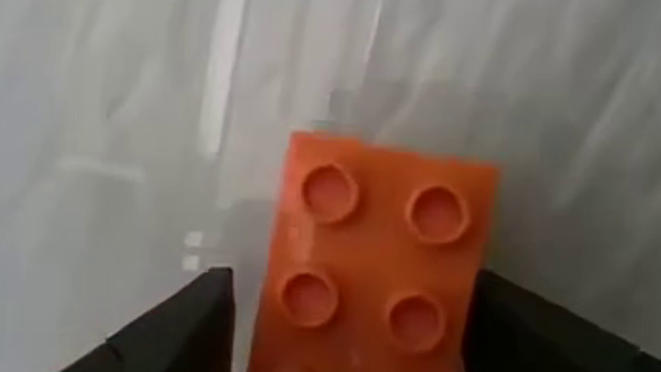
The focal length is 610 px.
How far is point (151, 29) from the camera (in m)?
0.117
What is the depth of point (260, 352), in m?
0.089
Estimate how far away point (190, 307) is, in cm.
8.8
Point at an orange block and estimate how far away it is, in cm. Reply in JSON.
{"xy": [384, 209], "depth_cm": 8.5}
